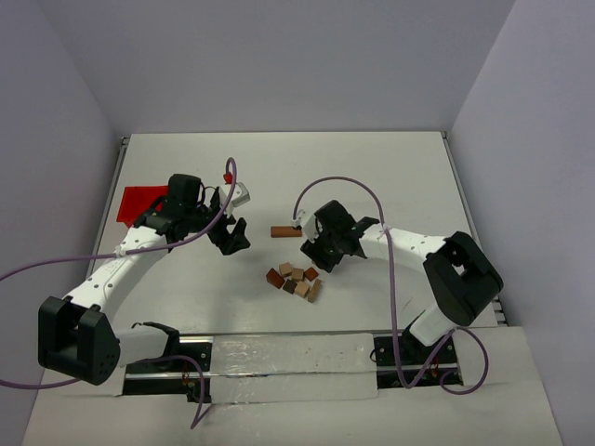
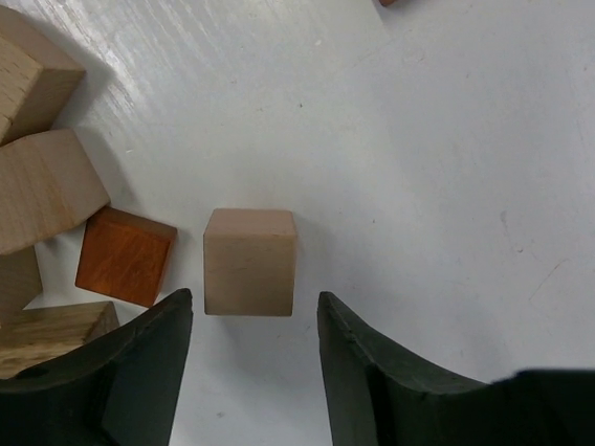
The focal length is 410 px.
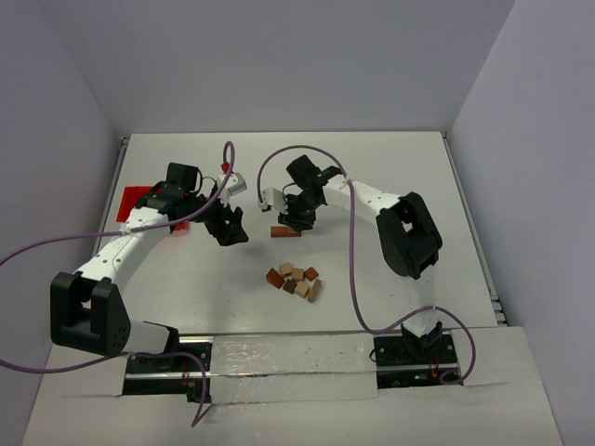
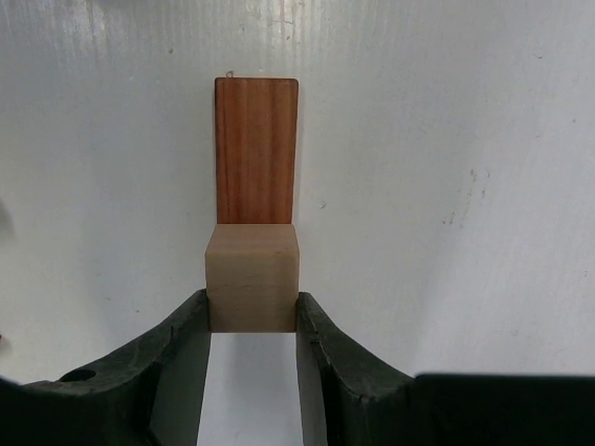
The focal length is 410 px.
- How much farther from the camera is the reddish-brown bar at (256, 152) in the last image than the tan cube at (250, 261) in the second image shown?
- 2.3 cm
